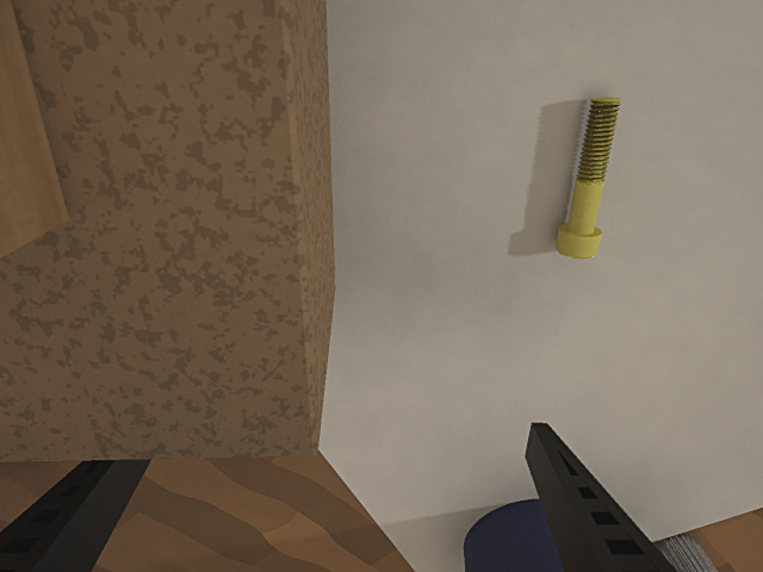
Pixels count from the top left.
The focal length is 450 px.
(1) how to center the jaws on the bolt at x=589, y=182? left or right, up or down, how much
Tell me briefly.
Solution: Shift 2.8 in right and 2.4 in up.
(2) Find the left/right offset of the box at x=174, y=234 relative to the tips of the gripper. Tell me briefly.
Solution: About 0.7 in left, I think.
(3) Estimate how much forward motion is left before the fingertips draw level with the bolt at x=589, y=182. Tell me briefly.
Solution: 1.5 in more.
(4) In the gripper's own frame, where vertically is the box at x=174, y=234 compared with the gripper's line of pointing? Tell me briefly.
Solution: 2.6 in up in the wrist view.
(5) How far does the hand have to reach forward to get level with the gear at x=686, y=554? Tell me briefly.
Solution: That'd be 1.9 in.
